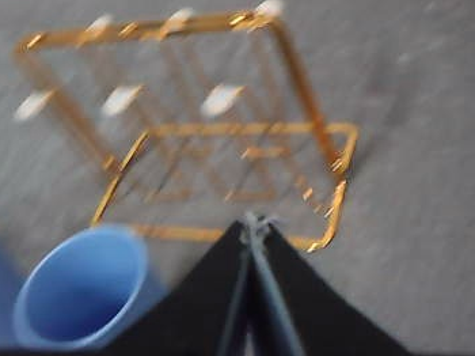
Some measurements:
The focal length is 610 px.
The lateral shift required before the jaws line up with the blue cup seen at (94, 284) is 4 in left.
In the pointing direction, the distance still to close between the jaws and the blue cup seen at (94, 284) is 9 in.
